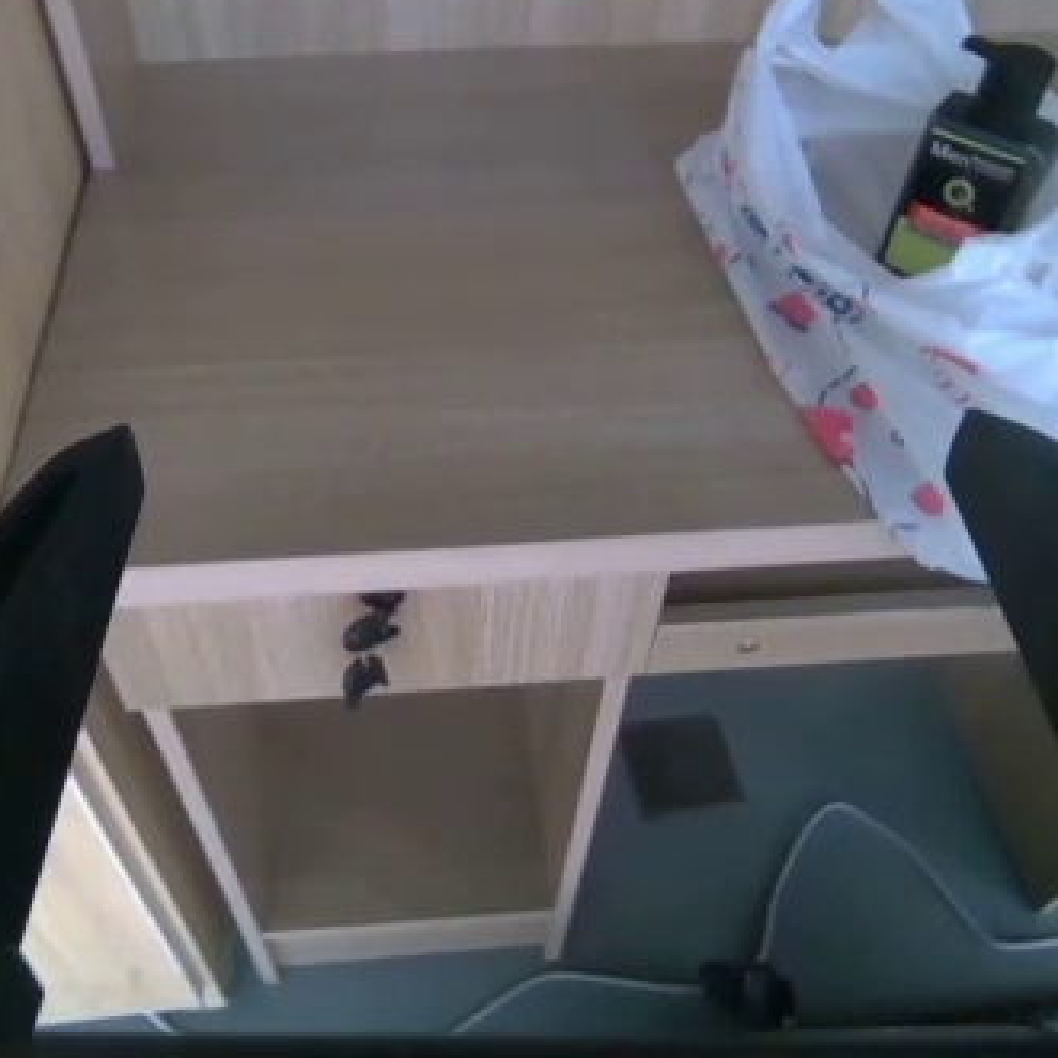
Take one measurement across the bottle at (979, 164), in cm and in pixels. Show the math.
Real size ≈ 6.1 cm
Endpoints: (924, 139), (1034, 190)
Apparent size = √((1034 − 924)² + (190 − 139)²) = 121 px
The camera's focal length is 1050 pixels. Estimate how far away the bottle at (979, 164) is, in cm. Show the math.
Depth = focal length × real size / apparent size = 1050 × 6.1 / 121 = 52.9 cm
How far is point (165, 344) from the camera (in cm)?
56.7
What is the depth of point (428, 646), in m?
0.558
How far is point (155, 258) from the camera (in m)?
0.616
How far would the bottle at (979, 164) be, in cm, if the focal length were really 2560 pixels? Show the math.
Depth = focal length × real size / apparent size = 2560 × 6.1 / 121 = 129.1 cm
